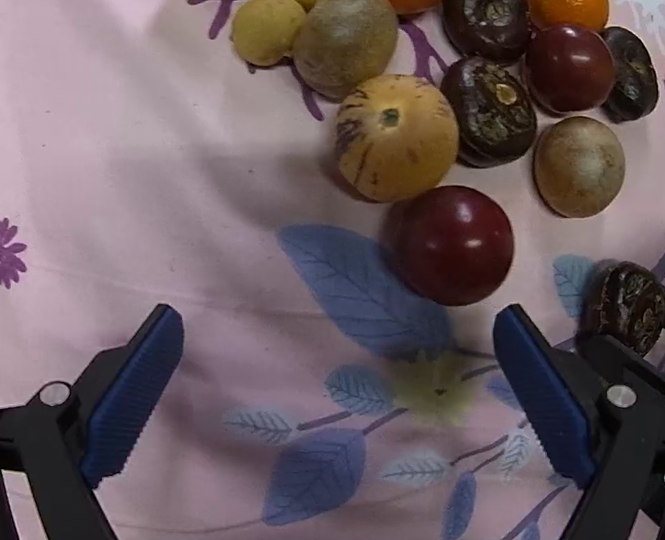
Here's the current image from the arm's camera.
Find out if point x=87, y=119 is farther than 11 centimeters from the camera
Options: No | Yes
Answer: Yes
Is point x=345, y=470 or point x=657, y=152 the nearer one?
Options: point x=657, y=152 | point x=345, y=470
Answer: point x=345, y=470
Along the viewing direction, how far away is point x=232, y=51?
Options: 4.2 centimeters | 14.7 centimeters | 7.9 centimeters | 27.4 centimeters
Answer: 14.7 centimeters
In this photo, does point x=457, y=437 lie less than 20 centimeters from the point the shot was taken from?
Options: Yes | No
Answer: Yes
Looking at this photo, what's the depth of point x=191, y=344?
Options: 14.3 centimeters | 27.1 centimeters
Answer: 14.3 centimeters
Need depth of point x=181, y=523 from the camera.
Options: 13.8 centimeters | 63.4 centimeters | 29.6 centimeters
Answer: 13.8 centimeters
